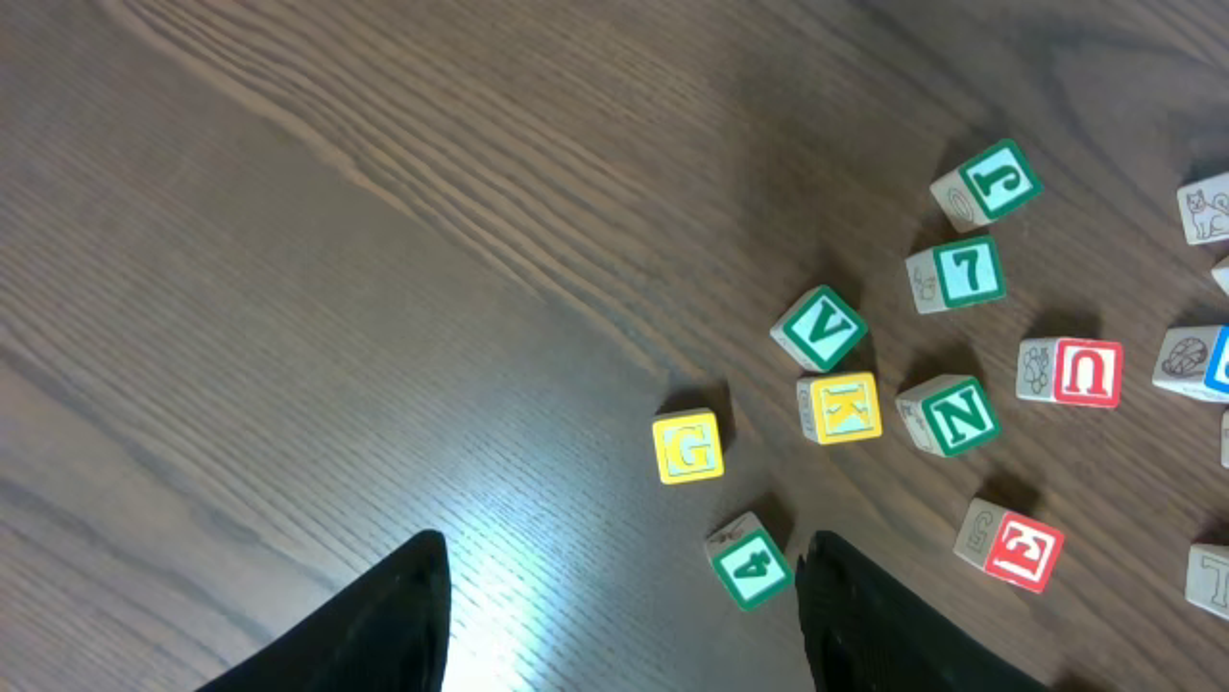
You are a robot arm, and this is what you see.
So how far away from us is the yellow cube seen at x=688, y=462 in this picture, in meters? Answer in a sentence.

The depth of the yellow cube seen at x=688, y=462 is 0.294 meters.

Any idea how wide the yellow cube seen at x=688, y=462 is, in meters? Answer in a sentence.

To fit around the yellow cube seen at x=688, y=462, the fingers should spread 0.029 meters.

